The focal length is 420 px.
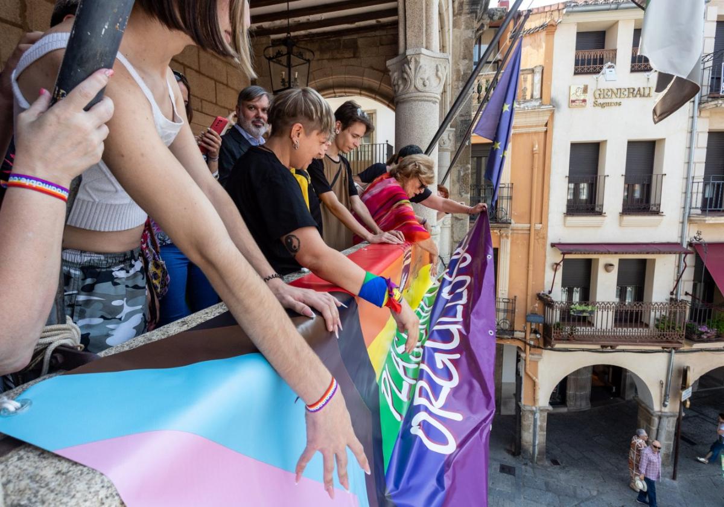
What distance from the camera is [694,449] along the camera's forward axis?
11102 millimetres

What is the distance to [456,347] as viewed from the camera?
232 cm

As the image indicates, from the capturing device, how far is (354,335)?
1429mm

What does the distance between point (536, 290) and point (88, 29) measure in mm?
13472

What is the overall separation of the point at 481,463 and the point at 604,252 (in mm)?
11914

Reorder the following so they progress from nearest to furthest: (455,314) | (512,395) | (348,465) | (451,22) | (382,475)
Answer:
(348,465), (382,475), (455,314), (451,22), (512,395)

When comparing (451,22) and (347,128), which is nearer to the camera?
(347,128)

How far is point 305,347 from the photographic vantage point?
876 millimetres

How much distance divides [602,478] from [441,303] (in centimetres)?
1009

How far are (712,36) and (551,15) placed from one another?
4320 millimetres

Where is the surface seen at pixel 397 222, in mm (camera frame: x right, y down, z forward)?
(293, -254, 3408)

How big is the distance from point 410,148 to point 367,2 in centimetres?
317

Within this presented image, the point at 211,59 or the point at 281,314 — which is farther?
the point at 211,59

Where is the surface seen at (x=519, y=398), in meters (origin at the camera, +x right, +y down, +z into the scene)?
(4.59, 4.22, 12.14)

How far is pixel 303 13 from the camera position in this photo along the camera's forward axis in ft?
20.3

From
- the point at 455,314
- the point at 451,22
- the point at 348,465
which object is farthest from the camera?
the point at 451,22

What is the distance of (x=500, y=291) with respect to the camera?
1295cm

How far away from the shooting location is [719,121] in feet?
38.5

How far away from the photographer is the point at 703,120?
1171 centimetres

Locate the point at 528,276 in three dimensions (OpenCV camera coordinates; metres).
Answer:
(5.07, 0.71, 12.69)

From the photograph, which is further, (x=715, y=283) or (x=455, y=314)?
(x=715, y=283)

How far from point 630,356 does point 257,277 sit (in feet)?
44.7

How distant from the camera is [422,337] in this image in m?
2.44
